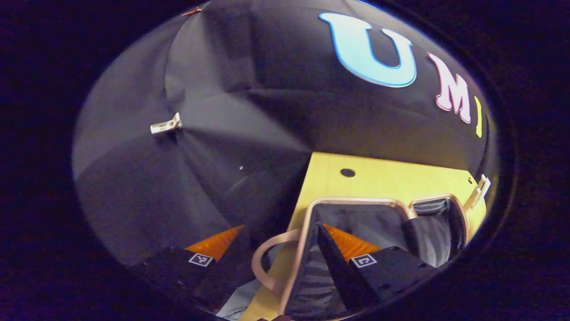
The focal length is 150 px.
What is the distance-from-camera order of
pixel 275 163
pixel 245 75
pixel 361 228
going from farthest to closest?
pixel 275 163 > pixel 245 75 > pixel 361 228

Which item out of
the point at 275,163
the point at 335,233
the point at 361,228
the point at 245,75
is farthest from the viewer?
the point at 275,163

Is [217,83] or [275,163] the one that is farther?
[275,163]

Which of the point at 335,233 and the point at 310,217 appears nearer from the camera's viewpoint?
the point at 335,233

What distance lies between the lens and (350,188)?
38.9 centimetres

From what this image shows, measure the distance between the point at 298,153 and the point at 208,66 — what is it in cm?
47.1

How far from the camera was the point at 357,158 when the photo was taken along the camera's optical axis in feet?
1.65

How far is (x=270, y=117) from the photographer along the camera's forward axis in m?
0.43

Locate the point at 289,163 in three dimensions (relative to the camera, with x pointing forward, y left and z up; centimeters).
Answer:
(53.7, -0.6, -0.1)

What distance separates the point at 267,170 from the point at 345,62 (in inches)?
19.42

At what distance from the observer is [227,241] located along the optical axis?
0.10 meters

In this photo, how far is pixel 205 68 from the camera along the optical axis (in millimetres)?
302

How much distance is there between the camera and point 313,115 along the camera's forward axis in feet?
1.33

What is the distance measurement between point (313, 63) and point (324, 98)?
12.4cm

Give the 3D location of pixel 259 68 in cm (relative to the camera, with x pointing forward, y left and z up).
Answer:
(31.6, 8.0, 30.3)

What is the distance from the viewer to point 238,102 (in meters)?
0.39

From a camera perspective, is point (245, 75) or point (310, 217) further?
point (245, 75)

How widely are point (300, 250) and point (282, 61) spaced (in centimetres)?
48.6

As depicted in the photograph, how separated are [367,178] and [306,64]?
42.9 cm

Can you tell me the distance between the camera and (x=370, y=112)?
355 mm

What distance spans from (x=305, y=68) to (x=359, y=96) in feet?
0.56

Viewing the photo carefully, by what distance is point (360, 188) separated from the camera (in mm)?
386

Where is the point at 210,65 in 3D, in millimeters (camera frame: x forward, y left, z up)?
(296, 241, 346)
